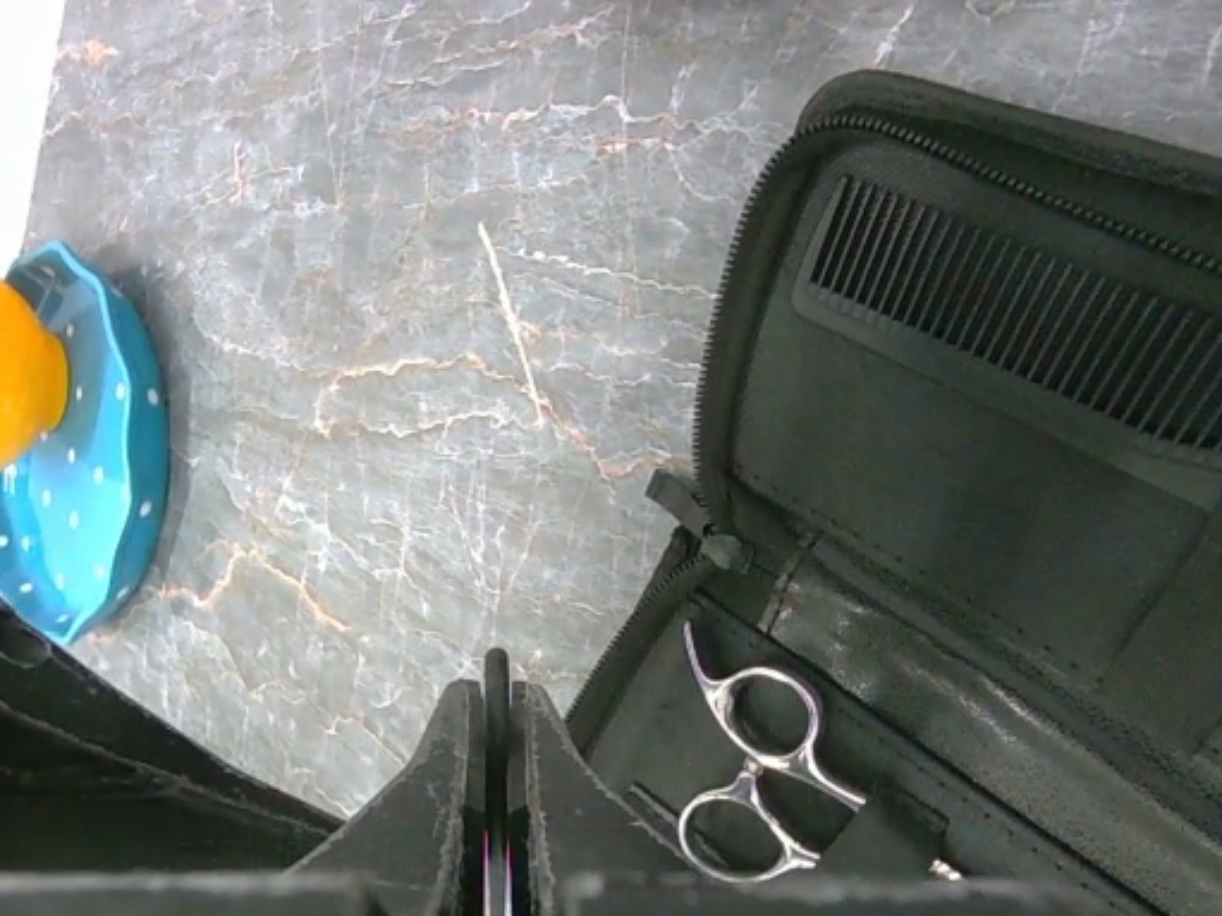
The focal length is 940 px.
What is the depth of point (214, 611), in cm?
41.0
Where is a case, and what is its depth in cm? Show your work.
Pixel: (979, 501)
Opposite edges: (949, 859), (1193, 154)
Span in pixels = √((1193 − 949)² + (859 − 154)²) = 746 px
Physical span ≈ 13.9 cm
Distance = focal length × physical span / span in pixels = 940 × 13.9 / 746 = 17.5 cm
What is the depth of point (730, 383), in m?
0.216
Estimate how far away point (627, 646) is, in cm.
25.1
